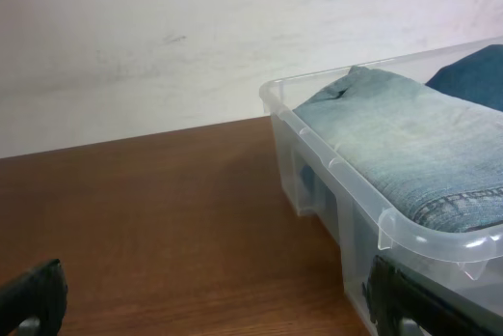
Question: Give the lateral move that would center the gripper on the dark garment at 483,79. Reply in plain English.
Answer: The sideways correction needed to align the end effector with the dark garment at 483,79 is 26.9 cm to the right.

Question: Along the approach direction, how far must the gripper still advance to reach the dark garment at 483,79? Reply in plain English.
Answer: Only counting the approach direction, the dark garment at 483,79 is forward of the fingertip plane by 25.1 cm.

